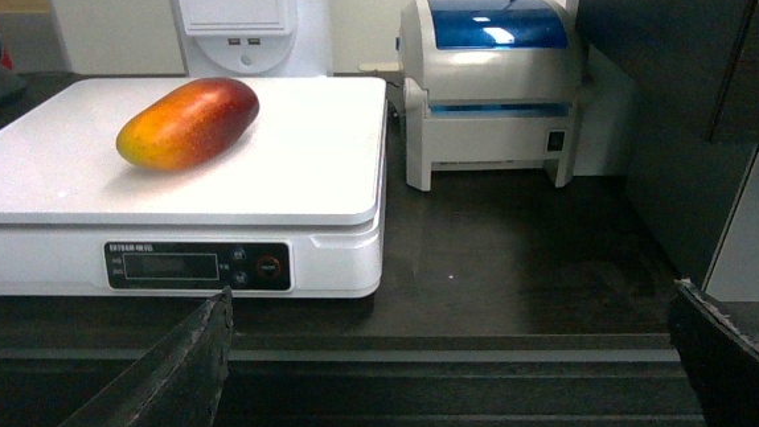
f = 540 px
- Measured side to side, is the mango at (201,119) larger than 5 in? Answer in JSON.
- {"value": false}
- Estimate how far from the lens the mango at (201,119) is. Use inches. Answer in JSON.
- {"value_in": 15.7}
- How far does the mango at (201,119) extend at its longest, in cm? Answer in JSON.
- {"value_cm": 11.2}
